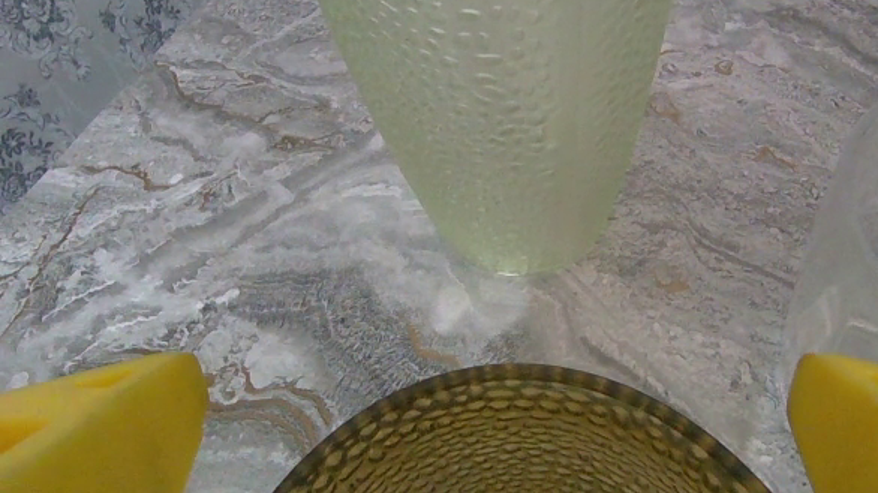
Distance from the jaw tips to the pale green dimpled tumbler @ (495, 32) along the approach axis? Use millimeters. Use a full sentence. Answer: The forward offset of the pale green dimpled tumbler @ (495, 32) from the gripper's fingertips along the tool axis is 28 mm.
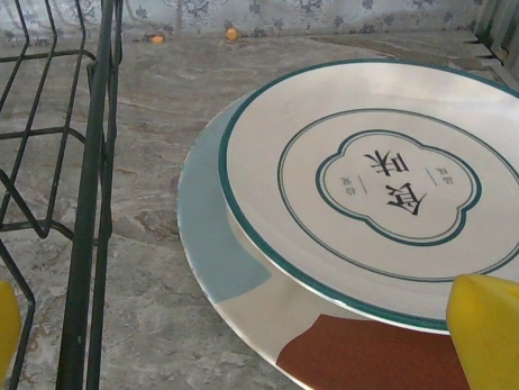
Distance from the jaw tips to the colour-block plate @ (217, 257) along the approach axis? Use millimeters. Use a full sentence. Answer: The forward offset of the colour-block plate @ (217, 257) from the gripper's fingertips along the tool axis is 101 mm.
